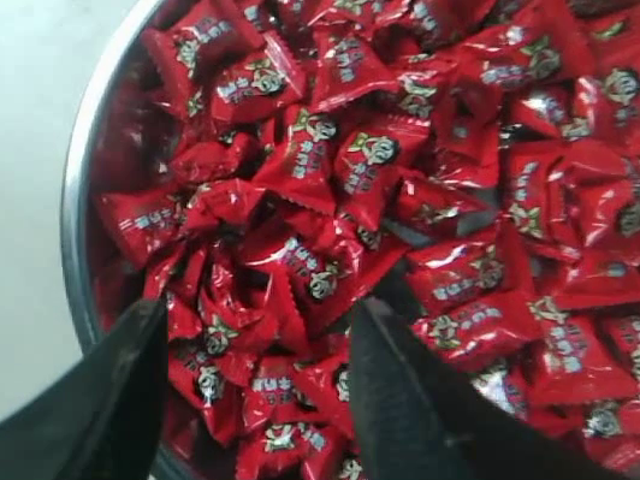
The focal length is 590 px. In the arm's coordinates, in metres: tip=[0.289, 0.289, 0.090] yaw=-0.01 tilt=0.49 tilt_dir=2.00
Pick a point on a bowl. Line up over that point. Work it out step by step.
Bowl: pixel (72, 209)
Where the gripper would land: (312, 297)
Offset right in the image ≈ -0.079 m
Offset up in the image ≈ 0.028 m
Image right, in the arm's axes = (cos(yaw), sin(yaw)) = (cos(-0.01), sin(-0.01)) = (1.000, -0.010)
Image up, in the arm's axes = (-sin(yaw), cos(yaw)) = (0.010, 1.000)
Move = offset right × image right + offset up × image up = -0.079 × (1.000, -0.010) + 0.028 × (0.010, 1.000) = (-0.079, 0.029) m
New position = tip + move = (0.289, 0.289) + (-0.079, 0.029) = (0.210, 0.318) m
Length of the move = √((-0.079)² + 0.029²) = 0.084 m
Lined up already (within 0.02 m)? 0.084 ≥ 0.02, so no
